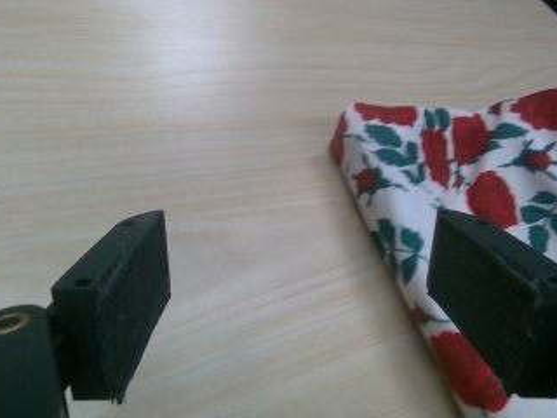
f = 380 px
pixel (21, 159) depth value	165 millimetres
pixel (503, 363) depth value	75 millimetres
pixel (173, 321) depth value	150 millimetres
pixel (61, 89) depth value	191 millimetres
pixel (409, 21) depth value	356 millimetres
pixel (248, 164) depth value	205 millimetres
